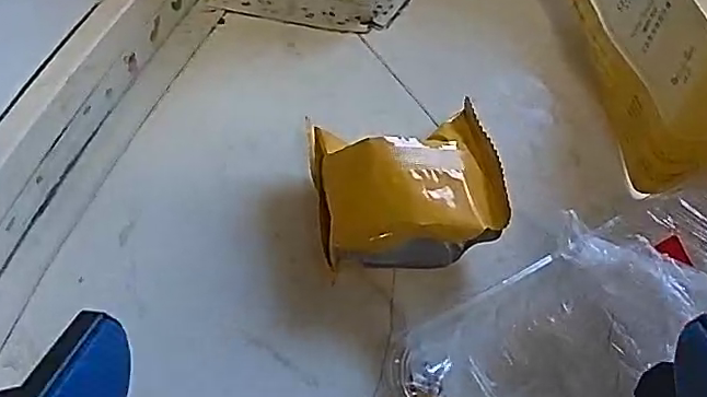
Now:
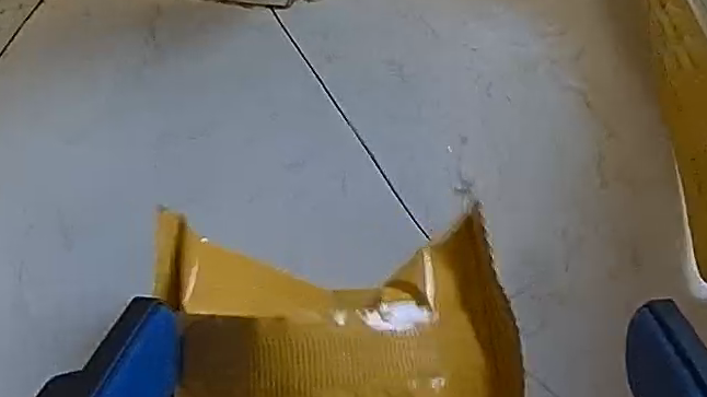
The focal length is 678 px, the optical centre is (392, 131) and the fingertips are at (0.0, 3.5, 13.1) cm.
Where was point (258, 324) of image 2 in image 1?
[370, 141]
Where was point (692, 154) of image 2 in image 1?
[619, 119]
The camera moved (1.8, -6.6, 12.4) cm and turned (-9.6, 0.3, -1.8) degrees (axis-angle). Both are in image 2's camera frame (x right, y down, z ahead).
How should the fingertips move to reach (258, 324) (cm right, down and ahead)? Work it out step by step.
In image 1: (370, 141)
Lens distortion: small
Without the rotation = (370, 141) rotated by (9.6, -0.3, 1.8) degrees = (368, 26)
Disparity in y = 26 - 324 = -298 px
Pixels from centre = 26 - 131 = -105 px
Depth = (focal length * move down - pixels from centre * move ahead) / disparity = (678 * (-6.6) - (-105) * 12.4) / (-298) = (-4474.8 - (-1302)) / (-298) = -3172.8 / (-298) = 10.6 cm
Right of the camera ≈ -2.2 cm
Down from the camera ≈ 3.2 cm
From the fingertips = (right, down, depth) - fingertips = (-2.2, 3.2, 10.6) - (0.0, 3.5, 13.1) = (-2.2, -0.3, -2.5) cm
Would closing now pinch that exact spot? maybe
